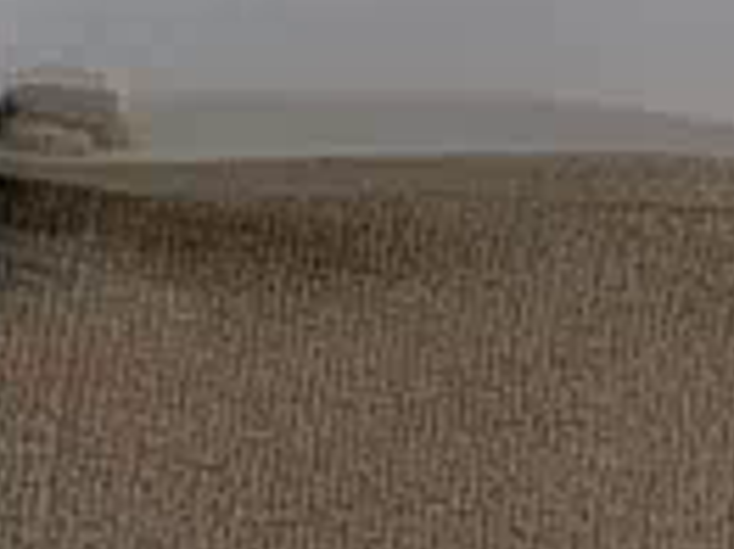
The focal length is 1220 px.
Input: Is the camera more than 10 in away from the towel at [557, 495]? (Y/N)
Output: N.
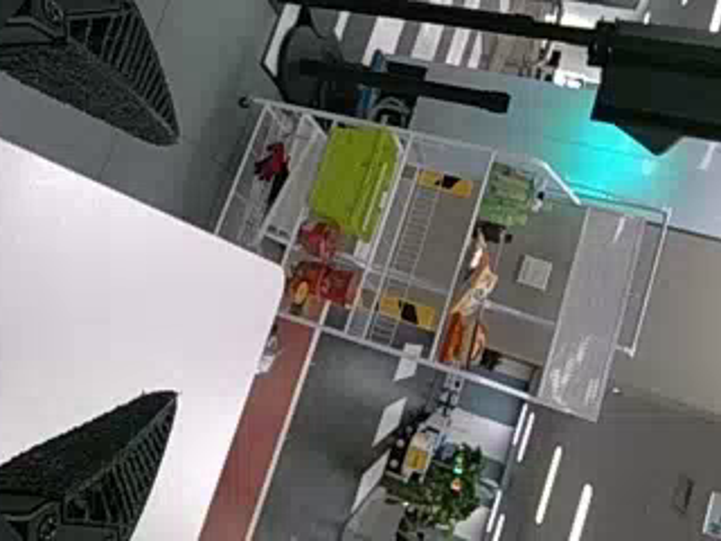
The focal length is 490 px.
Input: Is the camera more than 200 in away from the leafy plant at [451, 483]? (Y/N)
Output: Y.
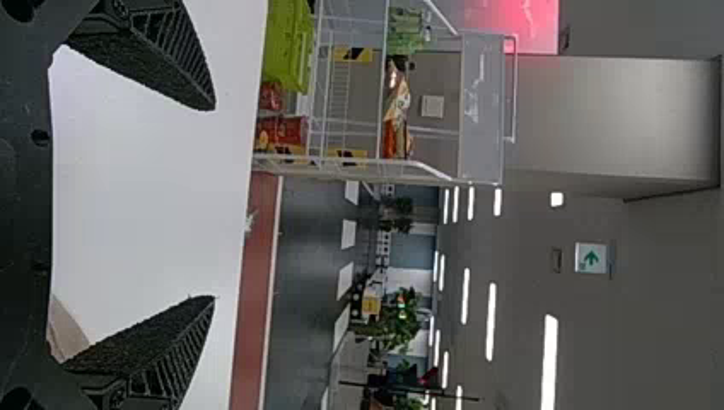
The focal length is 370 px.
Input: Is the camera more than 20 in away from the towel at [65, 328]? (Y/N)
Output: N.
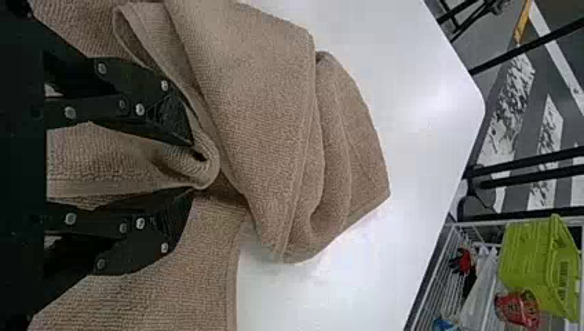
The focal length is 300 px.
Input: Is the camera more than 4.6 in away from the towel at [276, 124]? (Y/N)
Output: Y.
